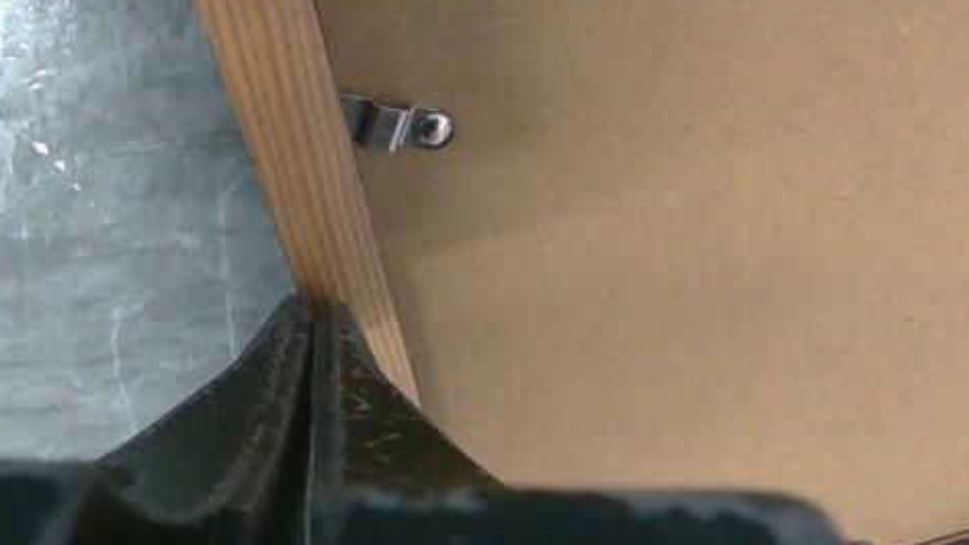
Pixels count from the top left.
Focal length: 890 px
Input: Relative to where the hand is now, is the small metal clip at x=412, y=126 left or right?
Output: Hmm, right.
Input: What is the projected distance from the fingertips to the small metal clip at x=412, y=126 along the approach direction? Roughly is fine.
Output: Approx. 1 inch.
